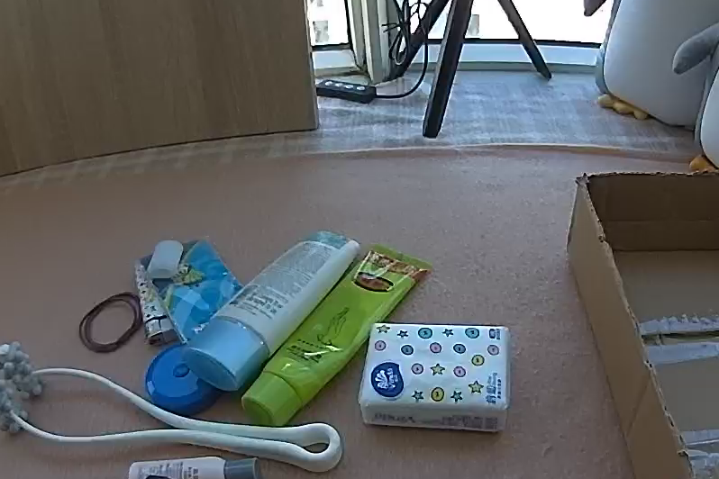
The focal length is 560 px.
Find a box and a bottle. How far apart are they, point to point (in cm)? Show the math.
Box: at (425, 373), depth ~ 28.4 cm
Bottle: at (200, 474), depth ~ 26.0 cm
Gap in the image plane ~ 12.5 cm
Depth gap = 28.4 - 26.0 = 2.4 cm
Total distance = sqrt(gap in the image plane**2 + depth gap**2) = sqrt(12.5**2 + 2.4**2) = 12.7 cm
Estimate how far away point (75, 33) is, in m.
0.433
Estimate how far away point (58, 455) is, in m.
0.284
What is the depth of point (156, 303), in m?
0.351
